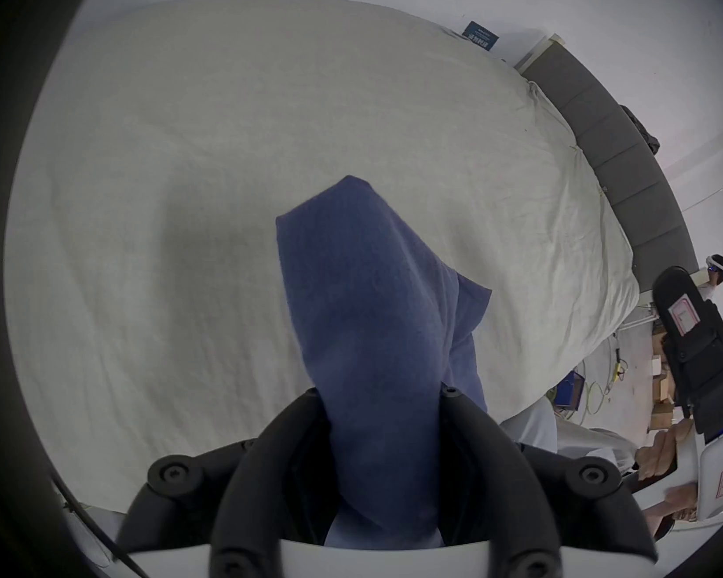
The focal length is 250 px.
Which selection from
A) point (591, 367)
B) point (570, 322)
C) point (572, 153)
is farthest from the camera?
point (591, 367)

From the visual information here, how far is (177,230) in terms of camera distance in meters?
0.183

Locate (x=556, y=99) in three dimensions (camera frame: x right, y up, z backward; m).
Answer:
(0.786, 0.774, -0.597)

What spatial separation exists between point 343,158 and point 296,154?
0.175 ft

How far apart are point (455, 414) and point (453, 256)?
0.226m

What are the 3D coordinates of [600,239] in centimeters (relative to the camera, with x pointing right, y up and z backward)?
(68.6, 13.1, -48.2)

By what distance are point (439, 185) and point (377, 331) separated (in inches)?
10.65

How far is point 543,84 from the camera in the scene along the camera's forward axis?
61.7 centimetres

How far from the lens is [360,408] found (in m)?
0.088

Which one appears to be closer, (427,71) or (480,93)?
(427,71)

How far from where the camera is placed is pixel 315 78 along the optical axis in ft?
0.896

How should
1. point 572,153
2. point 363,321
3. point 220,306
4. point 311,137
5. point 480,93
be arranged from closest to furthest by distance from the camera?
point 363,321 → point 220,306 → point 311,137 → point 480,93 → point 572,153

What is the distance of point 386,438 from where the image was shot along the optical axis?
0.082 metres

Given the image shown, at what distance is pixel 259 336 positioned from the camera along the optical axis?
19.3cm

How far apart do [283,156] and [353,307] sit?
0.211 metres

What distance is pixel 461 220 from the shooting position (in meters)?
0.297

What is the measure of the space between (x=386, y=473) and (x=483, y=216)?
337 millimetres

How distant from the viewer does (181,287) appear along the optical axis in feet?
0.582

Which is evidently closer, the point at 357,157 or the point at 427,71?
the point at 357,157

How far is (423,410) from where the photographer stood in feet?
0.282

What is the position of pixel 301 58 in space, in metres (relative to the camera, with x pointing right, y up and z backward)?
(-0.108, 0.363, -0.276)

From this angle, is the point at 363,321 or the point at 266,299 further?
the point at 266,299

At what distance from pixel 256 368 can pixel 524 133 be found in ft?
2.378
